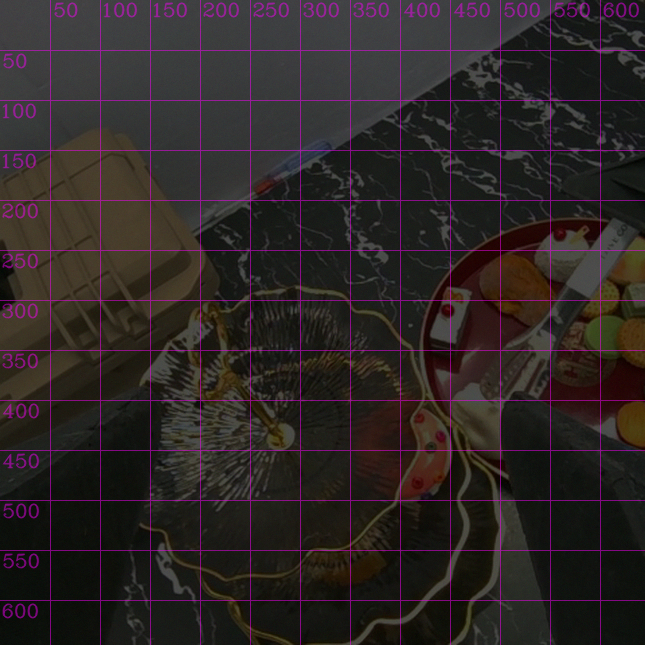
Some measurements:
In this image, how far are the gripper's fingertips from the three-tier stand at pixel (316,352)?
Approximately 188 mm.
